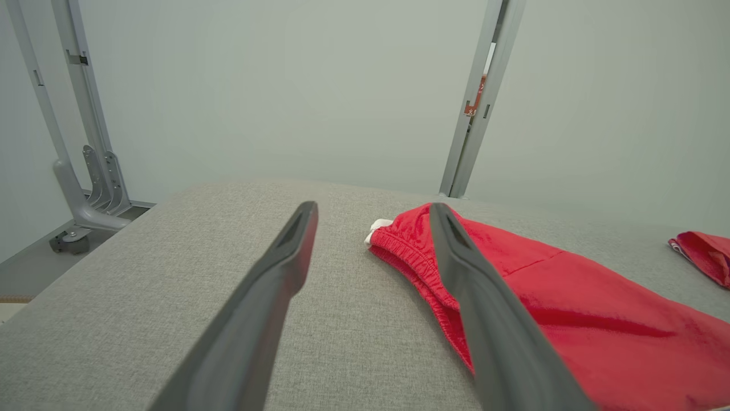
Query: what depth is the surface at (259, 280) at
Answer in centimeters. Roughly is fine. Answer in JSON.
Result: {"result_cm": 7}
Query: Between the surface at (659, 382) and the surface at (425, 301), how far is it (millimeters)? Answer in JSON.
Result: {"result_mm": 188}
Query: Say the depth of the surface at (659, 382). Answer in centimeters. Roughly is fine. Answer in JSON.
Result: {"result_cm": 20}
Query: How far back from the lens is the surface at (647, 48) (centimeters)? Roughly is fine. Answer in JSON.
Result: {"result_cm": 62}
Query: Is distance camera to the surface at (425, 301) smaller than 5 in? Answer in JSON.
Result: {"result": false}
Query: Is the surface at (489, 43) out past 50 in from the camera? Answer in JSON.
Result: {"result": false}
